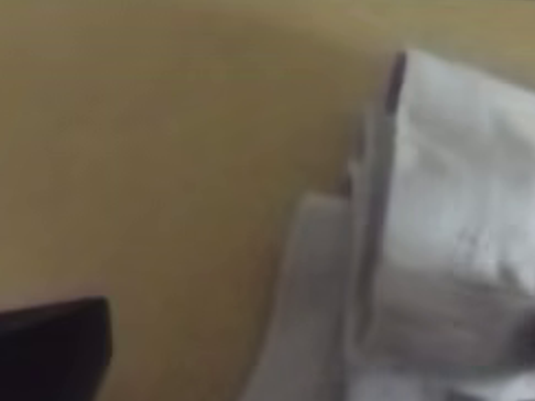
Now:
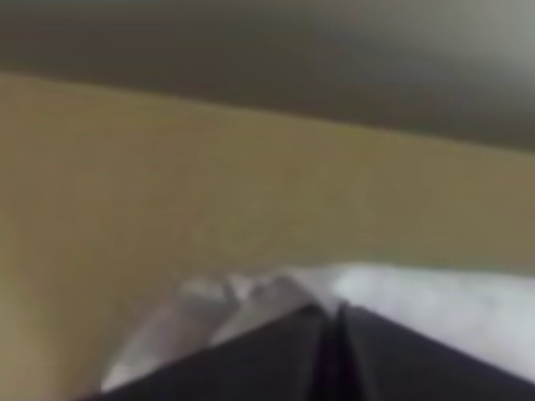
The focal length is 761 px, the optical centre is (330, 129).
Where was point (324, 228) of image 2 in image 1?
hidden
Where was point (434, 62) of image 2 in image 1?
out of view
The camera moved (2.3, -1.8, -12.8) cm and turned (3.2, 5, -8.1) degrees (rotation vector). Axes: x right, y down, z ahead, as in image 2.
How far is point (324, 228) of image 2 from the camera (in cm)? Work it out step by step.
Same point in image 1: hidden, so can't triangulate
Depth by eye ≈ 30.2 cm
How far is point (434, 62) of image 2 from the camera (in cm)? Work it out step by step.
Same point in image 1: out of view, so can't triangulate
Depth by eye ≈ 47.1 cm
